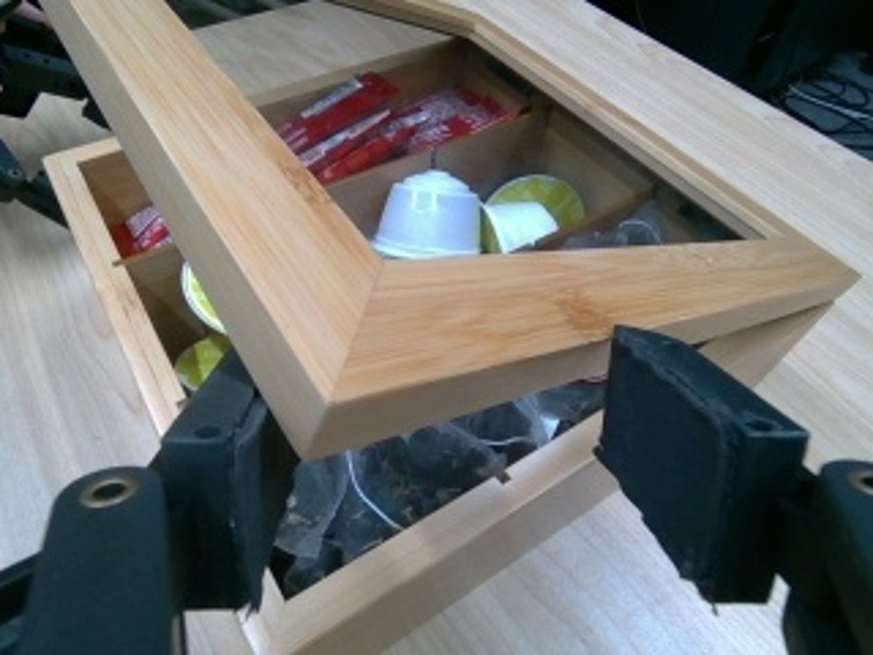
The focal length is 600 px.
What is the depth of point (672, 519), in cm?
7.9
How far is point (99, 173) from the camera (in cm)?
25.6
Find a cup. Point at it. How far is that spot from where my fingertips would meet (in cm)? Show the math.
Where the fingertips would meet: pixel (447, 362), depth ~ 11.2 cm
Cup: pixel (432, 216), depth ~ 24.0 cm
Forward = object depth - fingertip depth = 24.0 - 11.2 = 12.8 cm
Right of the fingertips ~ 0.4 cm
Down from the fingertips ~ -5.1 cm
Distance = sqrt(forward**2 + right**2 + down**2) = sqrt(12.8**2 + 0.4**2 + (-5.1)**2) = 13.8 cm
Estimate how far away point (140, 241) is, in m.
0.27
